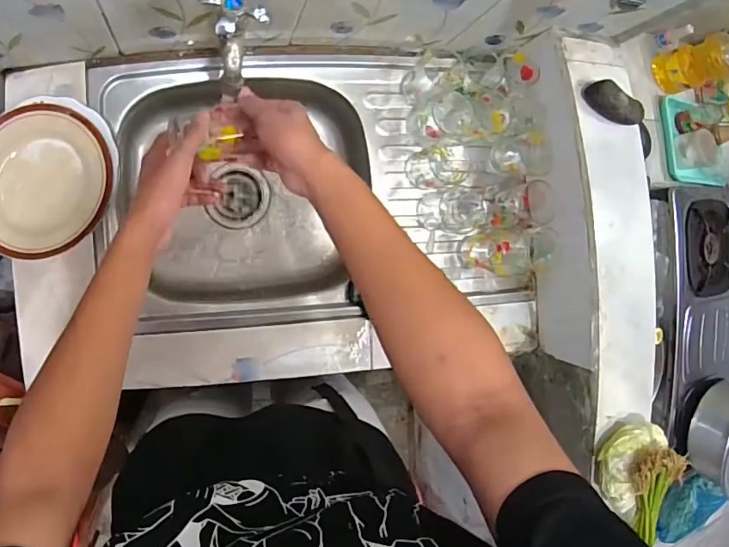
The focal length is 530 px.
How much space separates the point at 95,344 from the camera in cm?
38.1

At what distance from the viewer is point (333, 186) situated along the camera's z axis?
463mm

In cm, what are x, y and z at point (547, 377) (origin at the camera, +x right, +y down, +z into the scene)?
(31.6, 16.7, 84.5)

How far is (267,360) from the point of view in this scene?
2.433ft

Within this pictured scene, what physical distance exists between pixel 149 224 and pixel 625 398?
2.395 ft

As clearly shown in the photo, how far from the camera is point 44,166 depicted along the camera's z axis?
0.586 metres

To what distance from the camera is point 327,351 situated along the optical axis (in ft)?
2.572

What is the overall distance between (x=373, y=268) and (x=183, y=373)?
40.7 centimetres

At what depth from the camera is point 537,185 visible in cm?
81.5

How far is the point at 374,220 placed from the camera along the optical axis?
0.445m

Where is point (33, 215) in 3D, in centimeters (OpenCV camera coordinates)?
(-41.8, -7.9, 57.7)

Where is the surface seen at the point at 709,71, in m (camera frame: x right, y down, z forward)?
(0.843, -0.456, 0.976)

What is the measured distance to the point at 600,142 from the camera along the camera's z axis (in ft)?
2.322

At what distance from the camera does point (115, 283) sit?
41.6 centimetres

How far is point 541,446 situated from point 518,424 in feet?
0.072

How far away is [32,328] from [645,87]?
137.6 cm

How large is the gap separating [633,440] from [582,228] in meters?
0.312
